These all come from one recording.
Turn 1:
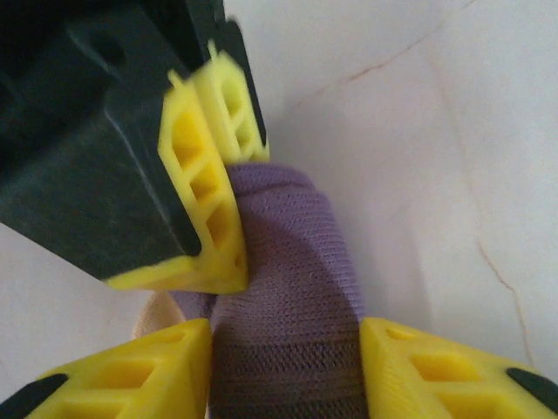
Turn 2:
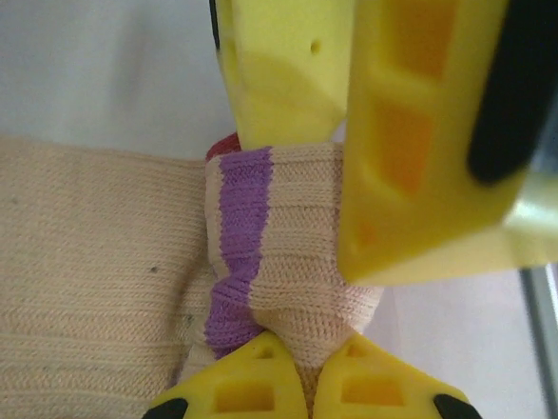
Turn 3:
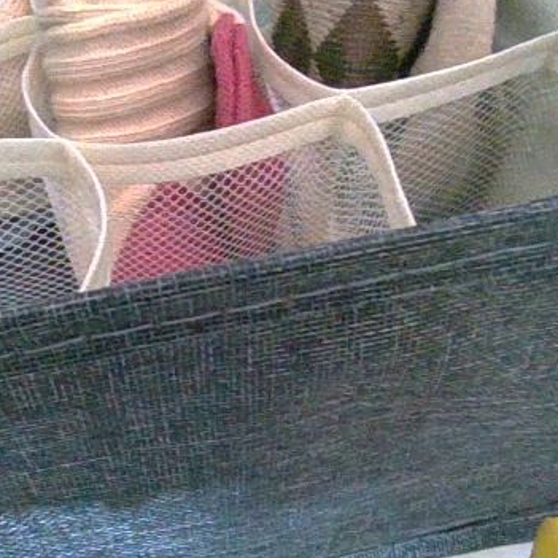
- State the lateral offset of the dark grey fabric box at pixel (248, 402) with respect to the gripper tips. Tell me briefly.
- About 0.5 centimetres right.
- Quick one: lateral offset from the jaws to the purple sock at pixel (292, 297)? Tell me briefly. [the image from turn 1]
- Probably 0.2 centimetres right.
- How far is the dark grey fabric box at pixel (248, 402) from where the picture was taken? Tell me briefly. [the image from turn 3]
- Maybe 9.0 centimetres.
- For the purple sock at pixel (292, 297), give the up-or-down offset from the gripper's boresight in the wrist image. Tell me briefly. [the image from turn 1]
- Go 1.0 centimetres up.
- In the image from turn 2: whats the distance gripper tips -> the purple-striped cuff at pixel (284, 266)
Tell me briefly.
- The gap is 2.8 centimetres.
